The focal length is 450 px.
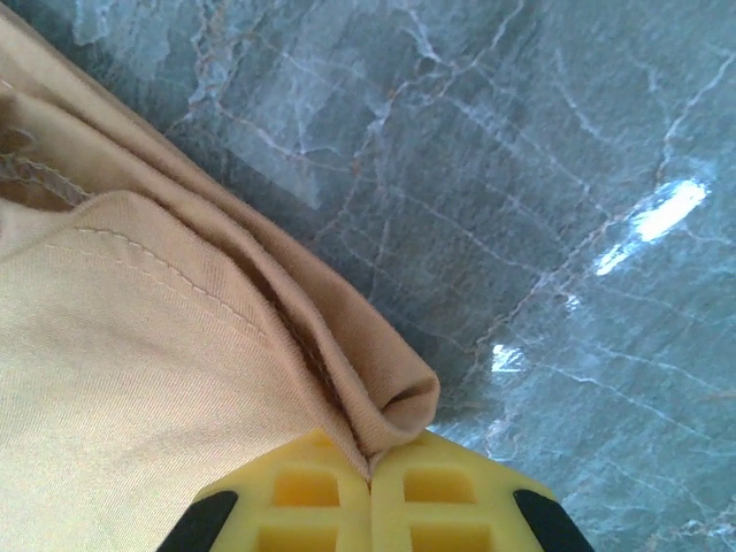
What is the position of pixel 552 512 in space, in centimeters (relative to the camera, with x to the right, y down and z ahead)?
(2.4, 3.1, 5.8)

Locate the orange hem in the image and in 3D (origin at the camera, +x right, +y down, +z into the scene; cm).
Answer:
(391, 403), at (0.4, 2.5, 8.5)

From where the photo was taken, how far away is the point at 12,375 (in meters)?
0.096

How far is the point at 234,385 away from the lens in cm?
8.9

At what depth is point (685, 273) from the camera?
7.6 cm

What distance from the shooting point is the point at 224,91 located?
0.247 ft

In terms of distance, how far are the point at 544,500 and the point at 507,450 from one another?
0.036 meters

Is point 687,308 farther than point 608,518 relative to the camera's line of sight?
No

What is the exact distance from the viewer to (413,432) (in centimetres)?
7.9

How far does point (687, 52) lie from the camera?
6.4 centimetres

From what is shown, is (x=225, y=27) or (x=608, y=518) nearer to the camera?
(x=225, y=27)

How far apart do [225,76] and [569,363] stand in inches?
3.19

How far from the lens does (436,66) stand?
6.9cm

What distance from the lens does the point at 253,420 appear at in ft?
0.299

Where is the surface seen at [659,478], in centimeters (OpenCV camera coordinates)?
(6.1, 4.4, 9.4)

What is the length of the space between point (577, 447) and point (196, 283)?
0.084 meters

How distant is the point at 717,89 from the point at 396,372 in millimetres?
67

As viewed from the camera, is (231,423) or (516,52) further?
(231,423)
